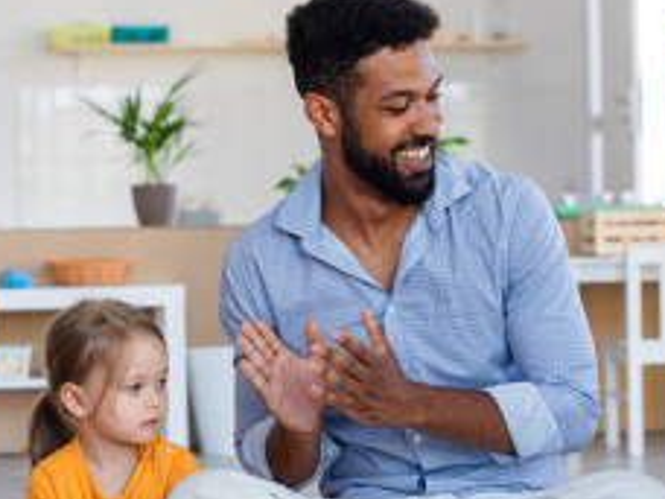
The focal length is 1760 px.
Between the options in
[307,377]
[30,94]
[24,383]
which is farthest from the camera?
[30,94]

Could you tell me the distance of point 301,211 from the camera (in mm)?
2514

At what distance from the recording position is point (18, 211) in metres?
8.25

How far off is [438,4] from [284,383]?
21.0 feet

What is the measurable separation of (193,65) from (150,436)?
238 inches

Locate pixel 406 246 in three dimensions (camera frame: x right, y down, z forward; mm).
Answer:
(103, -4, 2445)

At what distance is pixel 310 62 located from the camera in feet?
8.29

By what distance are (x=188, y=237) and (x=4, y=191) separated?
255 centimetres

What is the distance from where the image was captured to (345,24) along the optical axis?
8.15 ft

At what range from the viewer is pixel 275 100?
8.38m

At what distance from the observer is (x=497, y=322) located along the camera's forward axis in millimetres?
2455

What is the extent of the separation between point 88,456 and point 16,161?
5.97 metres

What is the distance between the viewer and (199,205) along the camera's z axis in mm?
6572

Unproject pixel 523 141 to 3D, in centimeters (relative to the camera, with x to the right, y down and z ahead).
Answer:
(93, -52, 857)

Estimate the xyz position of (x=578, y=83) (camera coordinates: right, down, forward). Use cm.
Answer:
(118, -80, 847)

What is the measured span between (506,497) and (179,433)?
296 centimetres

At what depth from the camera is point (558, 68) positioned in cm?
851

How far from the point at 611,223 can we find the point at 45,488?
3.82 m

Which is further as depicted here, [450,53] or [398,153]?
[450,53]

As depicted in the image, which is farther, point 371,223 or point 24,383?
point 24,383

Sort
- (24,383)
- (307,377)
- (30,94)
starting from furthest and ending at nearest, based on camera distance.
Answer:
(30,94) → (24,383) → (307,377)

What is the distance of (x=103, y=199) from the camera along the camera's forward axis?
8.37 m

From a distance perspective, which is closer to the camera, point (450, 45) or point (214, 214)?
point (214, 214)
